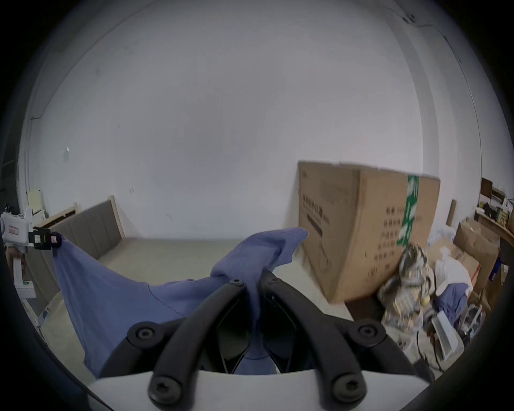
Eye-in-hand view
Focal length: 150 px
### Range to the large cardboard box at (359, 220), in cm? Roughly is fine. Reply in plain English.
Around 37 cm.

